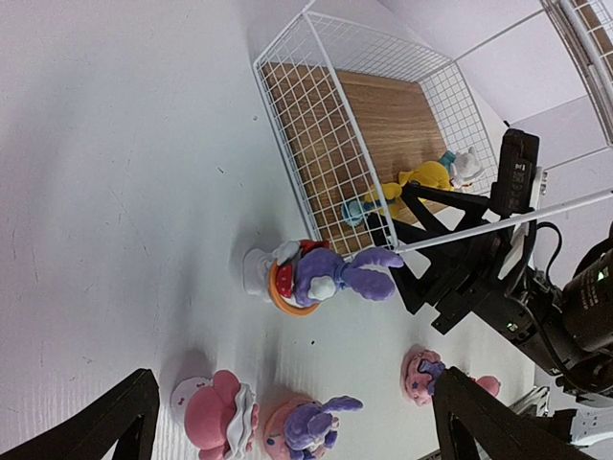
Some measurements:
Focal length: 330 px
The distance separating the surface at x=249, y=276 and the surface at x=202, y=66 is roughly 7 inches.
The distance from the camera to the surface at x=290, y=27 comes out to 9 inches.
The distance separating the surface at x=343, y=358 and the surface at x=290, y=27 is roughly 11 inches.
